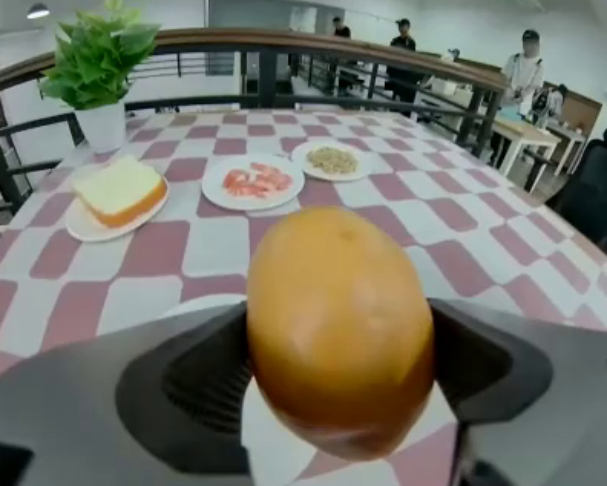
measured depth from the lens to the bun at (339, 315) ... 8.0 centimetres
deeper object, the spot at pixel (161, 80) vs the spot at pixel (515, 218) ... The spot at pixel (161, 80)
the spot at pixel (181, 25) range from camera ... 380.1 centimetres
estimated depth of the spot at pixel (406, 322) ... 8.3 centimetres
